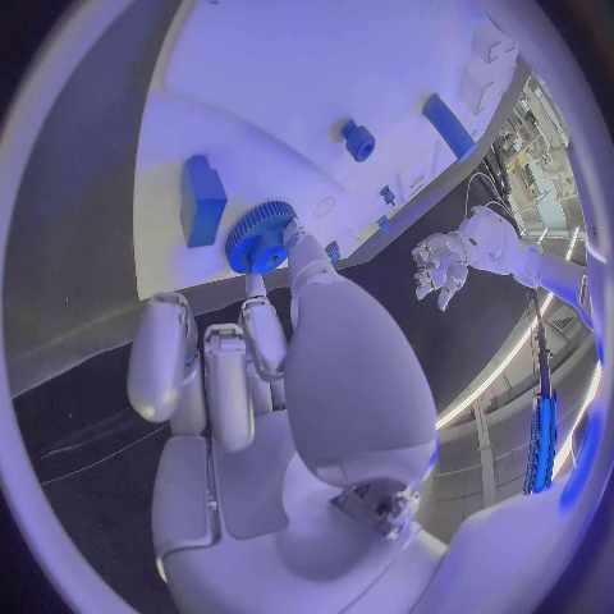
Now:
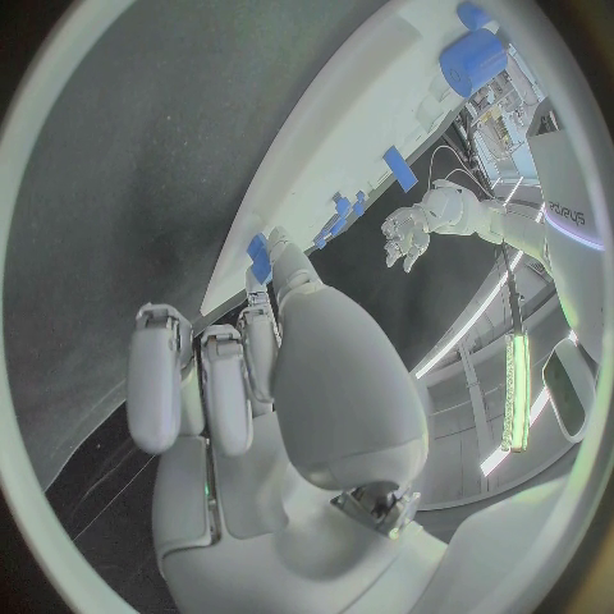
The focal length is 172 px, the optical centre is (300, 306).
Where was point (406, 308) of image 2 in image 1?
[425, 357]
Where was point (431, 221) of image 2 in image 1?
[470, 251]
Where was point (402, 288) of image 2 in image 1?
[423, 334]
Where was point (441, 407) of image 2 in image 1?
[449, 469]
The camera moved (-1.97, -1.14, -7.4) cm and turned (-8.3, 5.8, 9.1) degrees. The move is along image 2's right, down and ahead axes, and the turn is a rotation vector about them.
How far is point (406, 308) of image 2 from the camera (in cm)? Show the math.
In image 1: (425, 357)
Lens distortion: too large to triangulate
Depth by eye ≈ 110.8 cm
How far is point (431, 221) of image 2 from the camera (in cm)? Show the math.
In image 1: (470, 251)
Lens distortion: too large to triangulate
Depth by eye ≈ 31.1 cm
